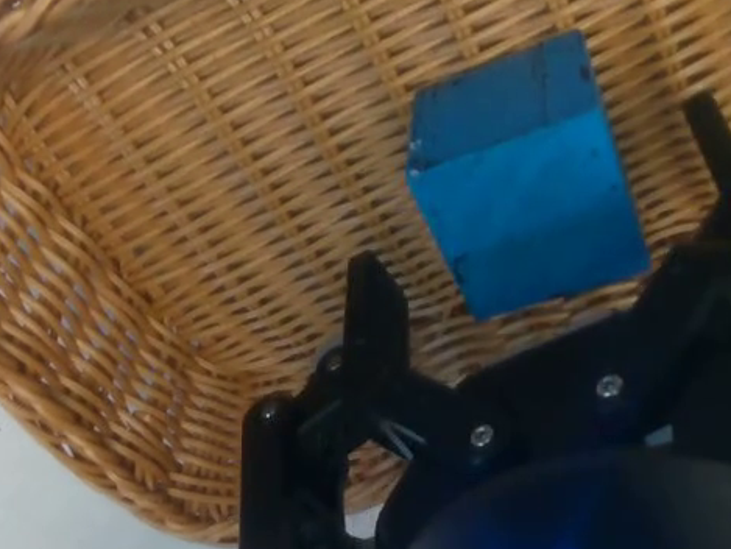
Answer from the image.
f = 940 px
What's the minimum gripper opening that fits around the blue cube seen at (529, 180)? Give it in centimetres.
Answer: 4.9
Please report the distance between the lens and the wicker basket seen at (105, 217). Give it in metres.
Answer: 0.301
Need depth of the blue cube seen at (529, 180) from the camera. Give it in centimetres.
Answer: 23.0
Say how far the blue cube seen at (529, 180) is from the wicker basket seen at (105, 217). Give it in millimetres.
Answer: 145
